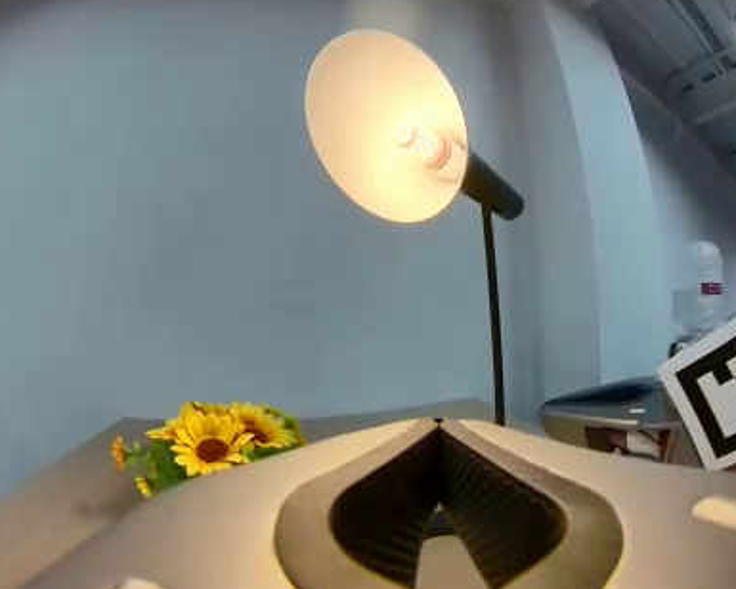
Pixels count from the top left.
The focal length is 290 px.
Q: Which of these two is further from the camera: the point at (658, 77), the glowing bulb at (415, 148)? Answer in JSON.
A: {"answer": "point at (658, 77)"}
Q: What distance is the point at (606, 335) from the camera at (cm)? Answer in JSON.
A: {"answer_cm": 68.6}
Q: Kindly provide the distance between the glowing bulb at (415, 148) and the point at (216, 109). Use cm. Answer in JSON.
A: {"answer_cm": 87.0}
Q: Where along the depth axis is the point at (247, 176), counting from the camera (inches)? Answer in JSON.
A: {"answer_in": 30.4}
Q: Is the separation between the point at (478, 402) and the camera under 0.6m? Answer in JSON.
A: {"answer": false}
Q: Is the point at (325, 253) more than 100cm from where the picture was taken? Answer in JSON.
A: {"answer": false}
